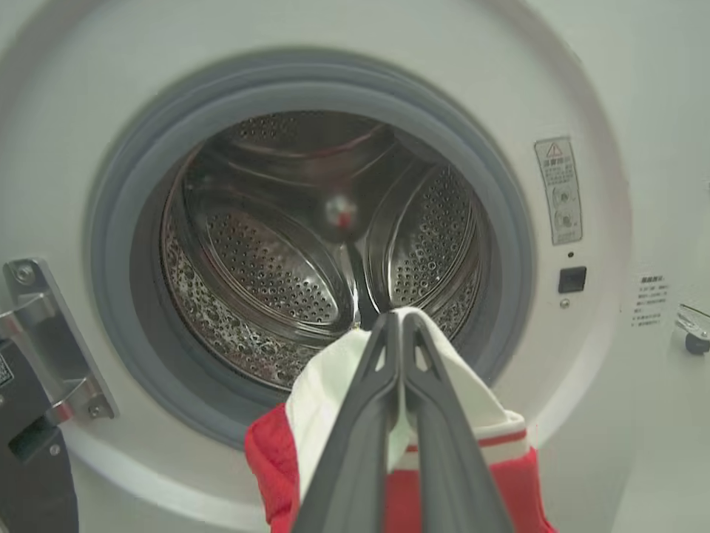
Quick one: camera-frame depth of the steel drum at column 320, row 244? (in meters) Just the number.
0.610

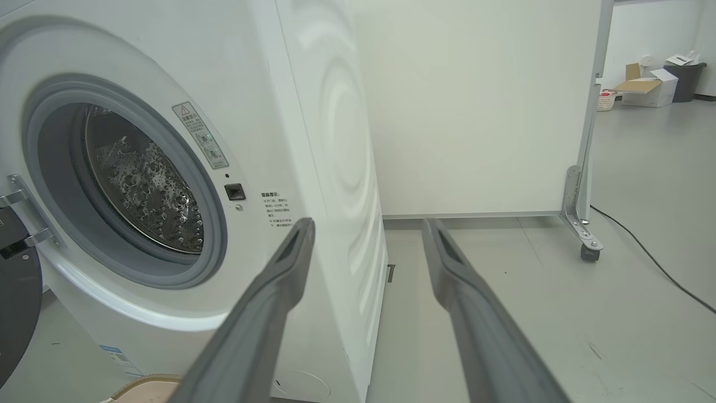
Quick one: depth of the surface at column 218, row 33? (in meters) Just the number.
0.246

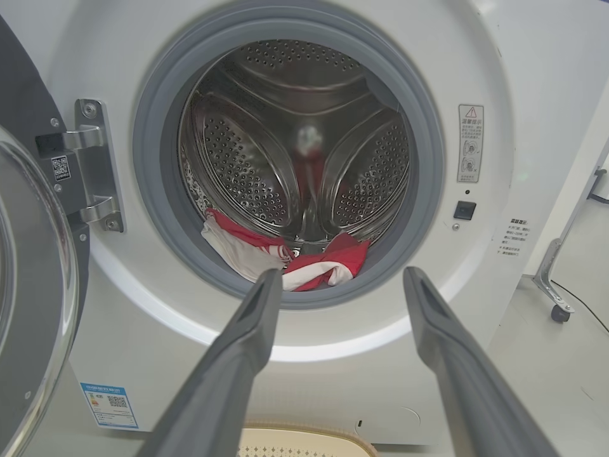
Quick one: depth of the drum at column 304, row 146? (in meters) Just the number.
0.644

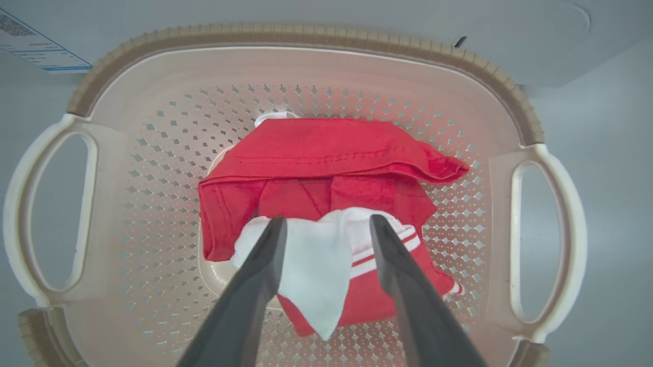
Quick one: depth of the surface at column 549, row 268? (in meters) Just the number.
0.310

